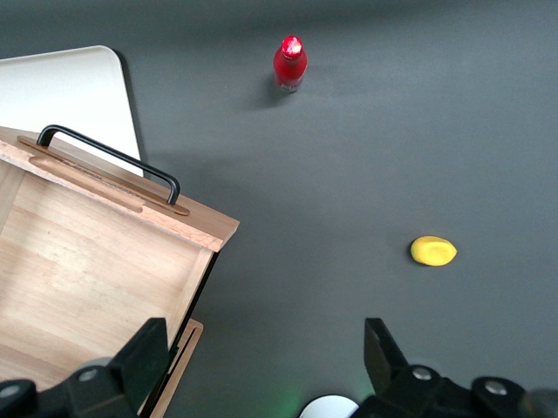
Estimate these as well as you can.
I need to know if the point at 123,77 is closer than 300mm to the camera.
no
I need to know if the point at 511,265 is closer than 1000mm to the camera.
yes
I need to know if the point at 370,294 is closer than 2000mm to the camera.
yes
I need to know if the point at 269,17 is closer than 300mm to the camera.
no
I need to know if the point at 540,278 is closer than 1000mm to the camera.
yes
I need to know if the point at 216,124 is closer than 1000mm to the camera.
yes
